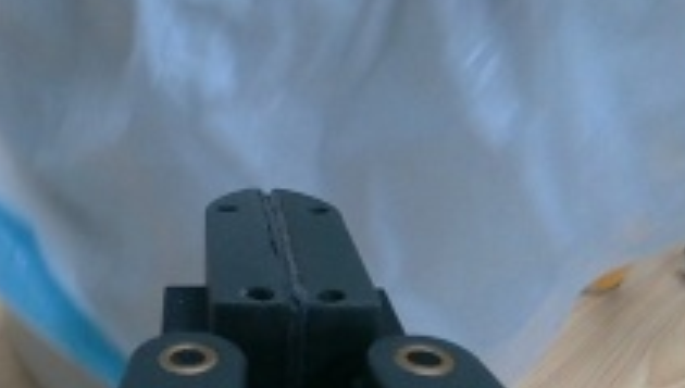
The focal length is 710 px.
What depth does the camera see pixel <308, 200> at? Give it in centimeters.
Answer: approx. 12.0 cm
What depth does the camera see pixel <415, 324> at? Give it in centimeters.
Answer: approx. 16.3 cm
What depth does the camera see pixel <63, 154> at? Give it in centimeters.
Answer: approx. 17.0 cm
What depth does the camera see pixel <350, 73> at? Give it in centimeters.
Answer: approx. 13.3 cm
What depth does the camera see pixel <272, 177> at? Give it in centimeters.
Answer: approx. 14.3 cm
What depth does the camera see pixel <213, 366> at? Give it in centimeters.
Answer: approx. 7.1 cm
